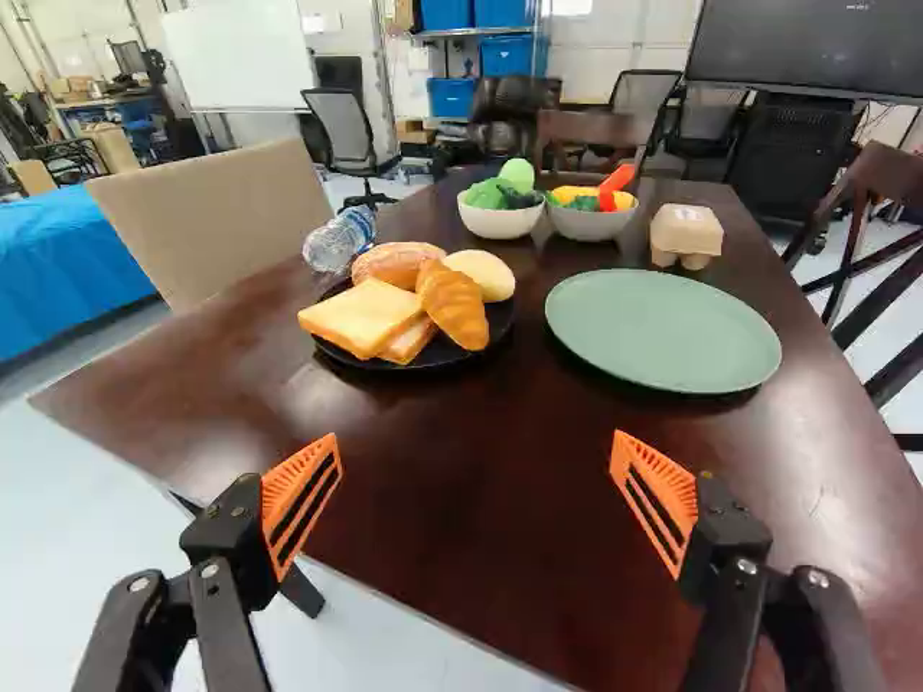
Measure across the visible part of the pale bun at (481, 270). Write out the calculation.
Real span ≈ 8.9 cm
Endpoints: (461, 251), (511, 297)
Apparent span = √((511 - 461)² + (297 - 251)²) = 68 px
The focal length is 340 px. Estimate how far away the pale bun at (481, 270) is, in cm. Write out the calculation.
Depth = focal length · real span / apparent span = 340 · 8.9 / 68 = 44.5 cm
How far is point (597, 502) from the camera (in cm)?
25.2
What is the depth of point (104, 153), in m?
4.029
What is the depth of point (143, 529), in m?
0.916
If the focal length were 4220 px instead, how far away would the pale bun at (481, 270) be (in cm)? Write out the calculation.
Depth = focal length · real span / apparent span = 4220 · 8.9 / 68 = 552.3 cm
